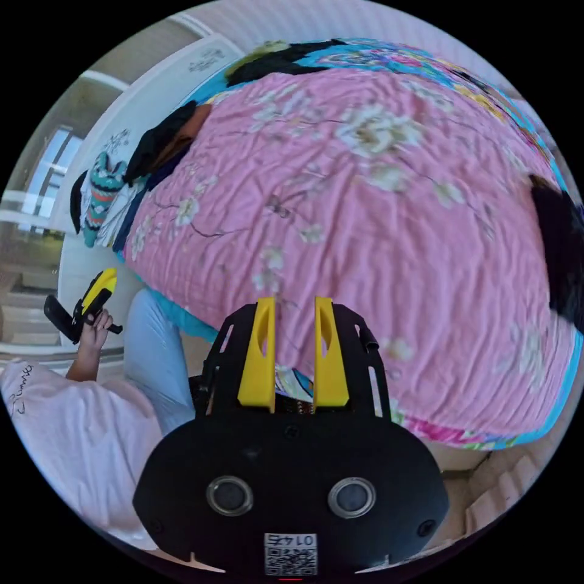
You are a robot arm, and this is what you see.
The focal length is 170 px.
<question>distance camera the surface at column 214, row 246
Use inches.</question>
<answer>I'd estimate 14.7 inches.</answer>
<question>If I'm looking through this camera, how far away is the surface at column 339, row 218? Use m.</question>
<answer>0.277 meters.</answer>
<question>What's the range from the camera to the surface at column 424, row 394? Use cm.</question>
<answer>Somewhere near 21.1 centimeters.</answer>
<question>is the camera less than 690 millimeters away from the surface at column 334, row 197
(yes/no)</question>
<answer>yes</answer>
